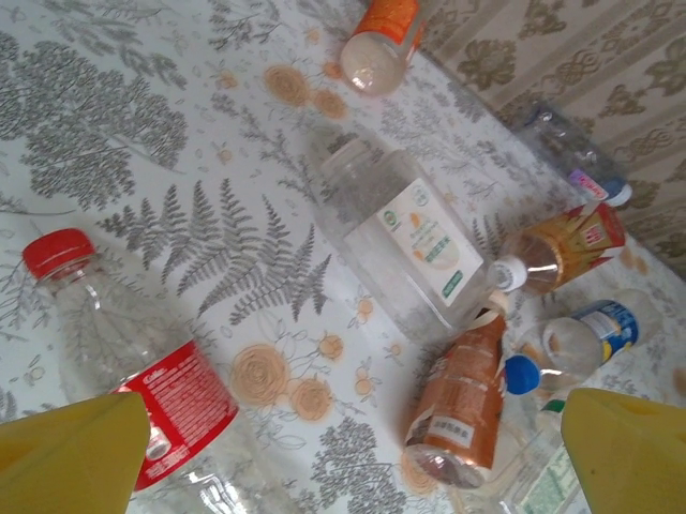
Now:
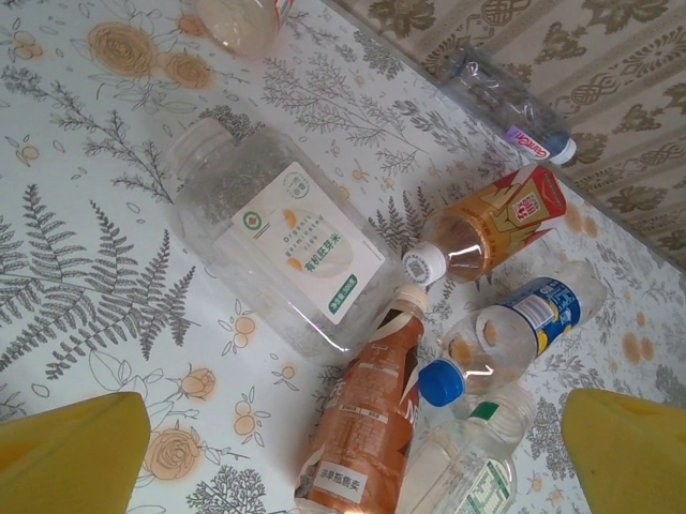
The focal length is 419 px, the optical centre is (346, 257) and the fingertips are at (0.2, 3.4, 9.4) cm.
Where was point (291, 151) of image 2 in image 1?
[416, 169]
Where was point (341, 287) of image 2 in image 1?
[451, 278]
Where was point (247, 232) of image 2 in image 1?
[386, 226]
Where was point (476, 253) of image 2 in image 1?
[548, 270]
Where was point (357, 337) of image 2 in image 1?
[461, 321]
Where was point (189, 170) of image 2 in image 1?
[339, 178]
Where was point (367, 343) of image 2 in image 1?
[464, 330]
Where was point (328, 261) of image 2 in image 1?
[441, 257]
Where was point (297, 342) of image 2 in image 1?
[403, 326]
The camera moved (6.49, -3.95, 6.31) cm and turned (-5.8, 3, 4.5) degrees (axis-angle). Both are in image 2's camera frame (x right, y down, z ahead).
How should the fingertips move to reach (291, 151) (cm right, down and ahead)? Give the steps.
In image 1: (416, 169)
Lens distortion: small
Corrected for the turn = (416, 169) rotated by (5.8, -3, -4.5) degrees = (386, 120)
Parallax in x = 386 − 291 = 95 px
Pixels from centre = 386 − 346 = 40 px
Depth = (focal length × move right − pixels from centre × move ahead) / parallax = (419 × 6.49 − 40 × 6.31) / 95 = (2719.31 − 252.4) / 95 = 2466.91 / 95 = 26.0 cm
Right of the camera = (x − centre x) × depth / focal length = (291 − 346) × 26.0 / 419 = -3.4 cm
Down from the camera = (y − centre y) × depth / focal length = (151 − 257) × 26.0 / 419 = -6.6 cm
From the fingertips = (right, down, depth) − fingertips = (-3.4, -6.6, 26.0) − (0.2, 3.4, 9.4) = (-3.6, -10.0, 16.6) cm
If I closed now, would that point be between the fingertips? no
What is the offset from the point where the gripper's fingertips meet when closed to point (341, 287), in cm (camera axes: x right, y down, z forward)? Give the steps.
In image 1: (451, 278)
Lens distortion: small
Corrected for the turn = (451, 278) rotated by (5.8, -3, -4.5) degrees = (428, 228)
Parallax in x = 428 − 341 = 87 px
Pixels from centre = 428 − 346 = 82 px
Depth = (focal length × move right − pixels from centre × move ahead) / parallax = (419 × 6.49 − 82 × 6.31) / 87 = (2719.31 − 517.42) / 87 = 2201.89 / 87 = 25.3 cm
Right of the camera = (x − centre x) × depth / focal length = (341 − 346) × 25.3 / 419 = -0.3 cm
Down from the camera = (y − centre y) × depth / focal length = (287 − 257) × 25.3 / 419 = 1.8 cm
From the fingertips = (right, down, depth) − fingertips = (-0.3, 1.8, 25.3) − (0.2, 3.4, 9.4) = (-0.5, -1.6, 15.9) cm
If I closed now, would that point be between the fingertips? no
